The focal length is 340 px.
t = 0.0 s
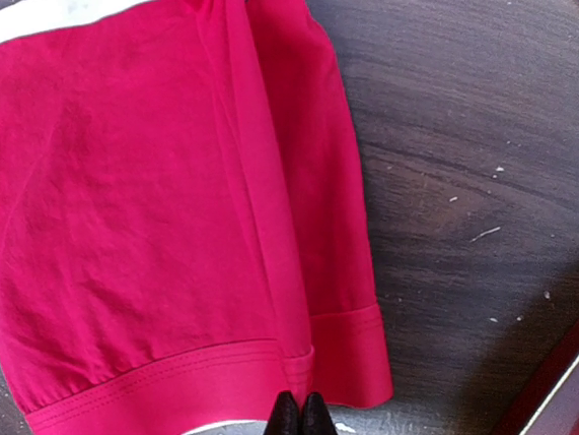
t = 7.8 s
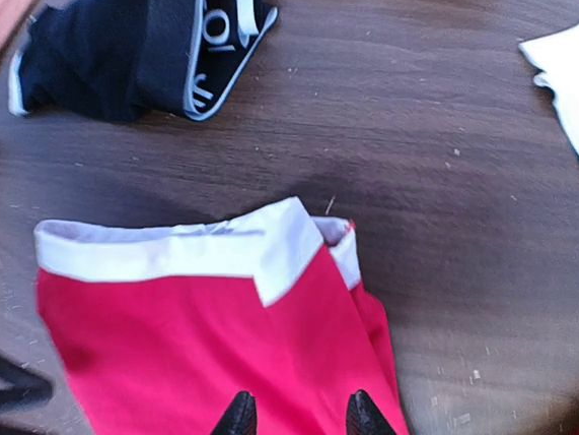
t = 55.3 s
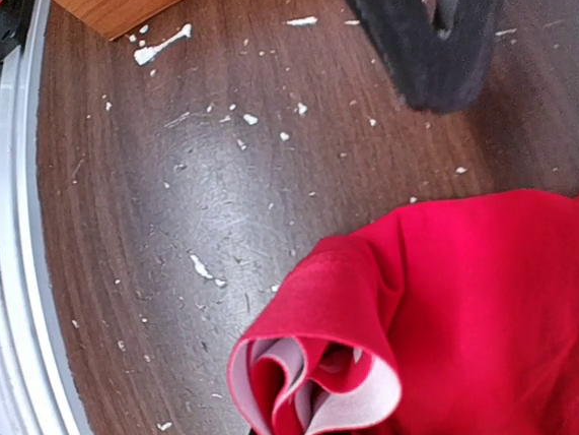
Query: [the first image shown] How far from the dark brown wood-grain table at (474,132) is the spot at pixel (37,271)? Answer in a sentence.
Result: From the spot at pixel (37,271) to the dark brown wood-grain table at (474,132) it is 19.4 cm.
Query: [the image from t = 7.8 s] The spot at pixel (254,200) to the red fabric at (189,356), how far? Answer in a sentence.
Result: The 3D distance between the spot at pixel (254,200) and the red fabric at (189,356) comes to 8.5 cm.
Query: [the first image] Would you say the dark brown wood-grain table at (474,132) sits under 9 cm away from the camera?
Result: nope
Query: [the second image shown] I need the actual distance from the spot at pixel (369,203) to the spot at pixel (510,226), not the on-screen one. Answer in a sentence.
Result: The spot at pixel (369,203) and the spot at pixel (510,226) are 7.4 cm apart.
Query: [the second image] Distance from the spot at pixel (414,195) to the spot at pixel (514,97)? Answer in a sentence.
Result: The direct distance between the spot at pixel (514,97) and the spot at pixel (414,195) works out to 8.4 cm.
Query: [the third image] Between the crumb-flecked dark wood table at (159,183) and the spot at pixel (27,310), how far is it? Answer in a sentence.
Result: The distance from the spot at pixel (27,310) to the crumb-flecked dark wood table at (159,183) is 11.6 cm.
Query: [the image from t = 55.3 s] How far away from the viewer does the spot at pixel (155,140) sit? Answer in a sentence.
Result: The spot at pixel (155,140) sits 13.6 cm from the camera.
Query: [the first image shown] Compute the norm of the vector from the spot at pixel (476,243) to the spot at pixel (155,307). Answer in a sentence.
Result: The spot at pixel (476,243) and the spot at pixel (155,307) sit about 12.3 cm from each other.
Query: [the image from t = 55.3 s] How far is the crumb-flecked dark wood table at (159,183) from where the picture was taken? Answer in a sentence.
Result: The distance from the camera to the crumb-flecked dark wood table at (159,183) is 13.3 cm.
